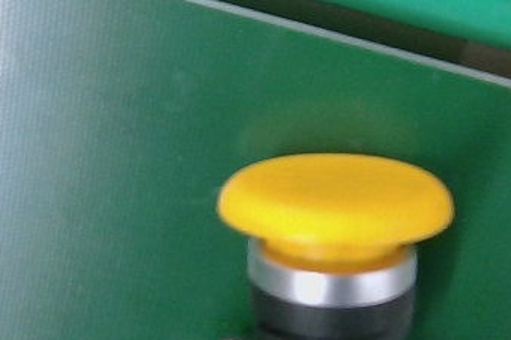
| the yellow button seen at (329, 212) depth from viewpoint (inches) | 5 |
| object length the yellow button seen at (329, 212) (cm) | 4 |
